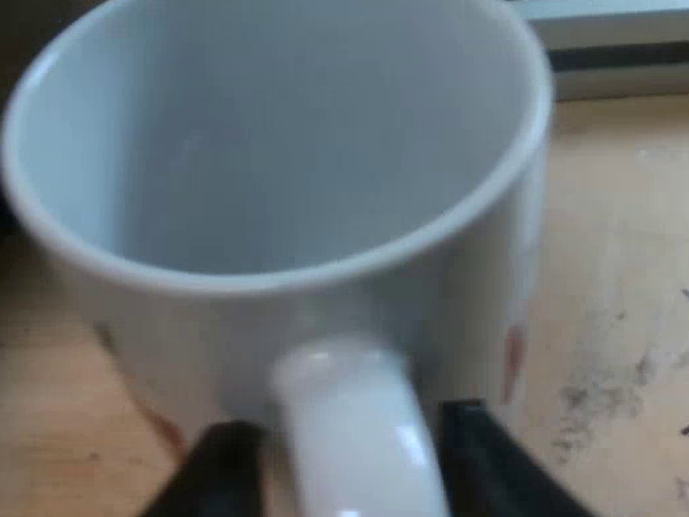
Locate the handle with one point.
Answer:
[359, 471]

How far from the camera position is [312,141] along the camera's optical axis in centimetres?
17.1

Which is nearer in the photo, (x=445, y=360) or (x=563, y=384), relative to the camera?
(x=445, y=360)

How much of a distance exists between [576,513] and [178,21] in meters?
0.110

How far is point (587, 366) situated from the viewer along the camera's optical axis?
0.198 metres

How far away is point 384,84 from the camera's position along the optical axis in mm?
159

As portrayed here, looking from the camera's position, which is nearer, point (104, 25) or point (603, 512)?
point (104, 25)

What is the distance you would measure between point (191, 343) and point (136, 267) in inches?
0.50

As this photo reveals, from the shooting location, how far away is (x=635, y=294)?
211 mm

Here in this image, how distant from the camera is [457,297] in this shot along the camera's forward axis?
11.1cm

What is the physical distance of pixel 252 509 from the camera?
9.9cm

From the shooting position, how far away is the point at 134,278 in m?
0.100

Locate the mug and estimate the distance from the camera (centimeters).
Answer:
(276,158), 17.3 centimeters

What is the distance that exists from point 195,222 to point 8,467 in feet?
0.262

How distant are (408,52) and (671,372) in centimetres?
10.2

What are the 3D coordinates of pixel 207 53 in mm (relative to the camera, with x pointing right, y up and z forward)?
(-26, 39, 156)

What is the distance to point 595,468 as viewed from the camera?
18.0cm

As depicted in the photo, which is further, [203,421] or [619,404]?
[619,404]

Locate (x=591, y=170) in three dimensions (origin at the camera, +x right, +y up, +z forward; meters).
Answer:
(0.073, 0.026, 0.243)
